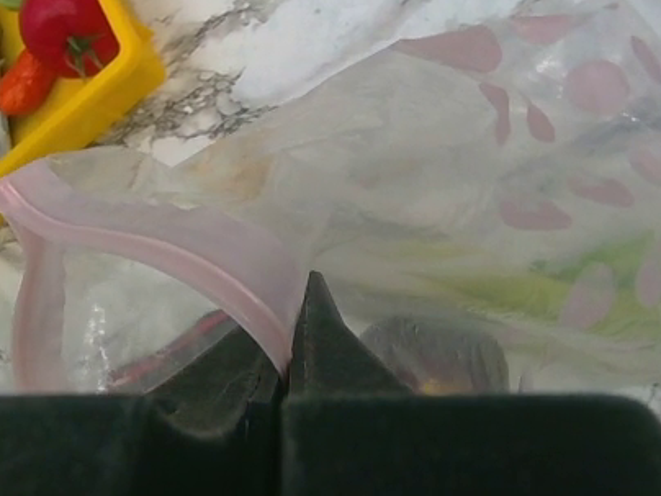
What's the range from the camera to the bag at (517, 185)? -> 13.2 in
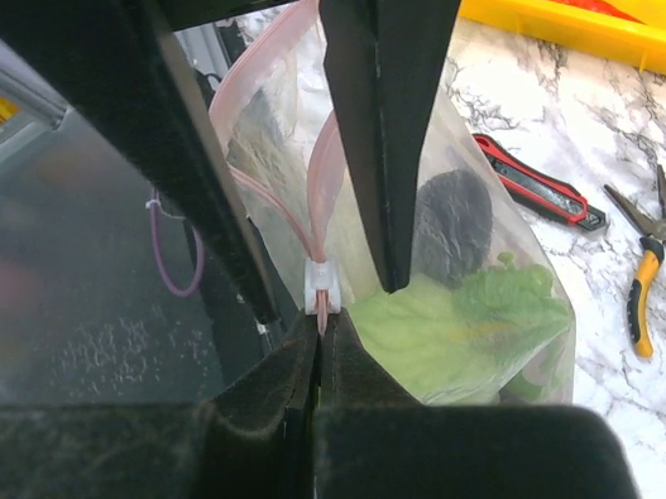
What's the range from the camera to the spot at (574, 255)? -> 16.6 in
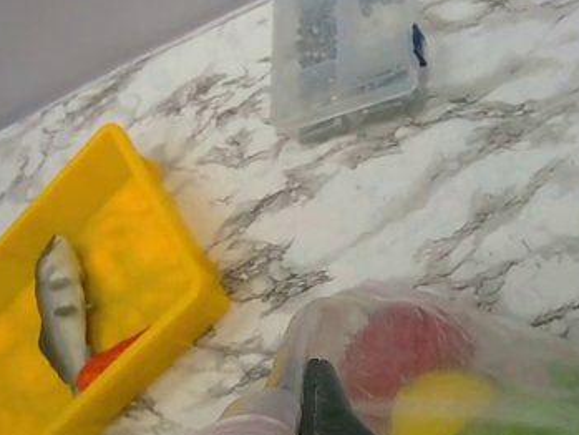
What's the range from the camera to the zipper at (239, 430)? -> 3.9 in
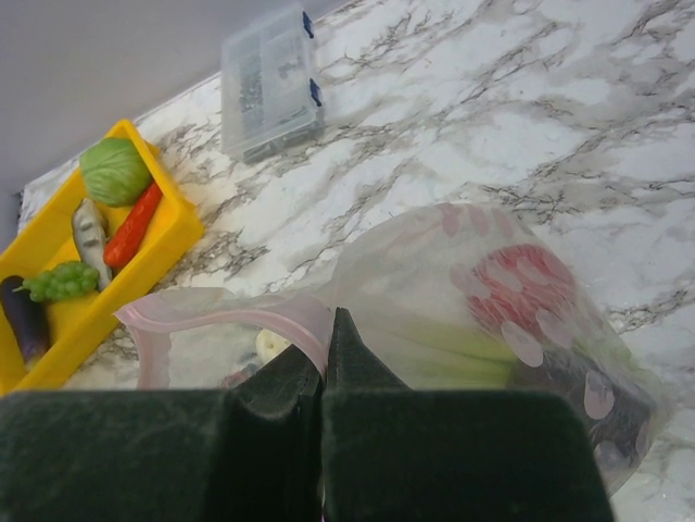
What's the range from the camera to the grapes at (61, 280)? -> 24.5 in
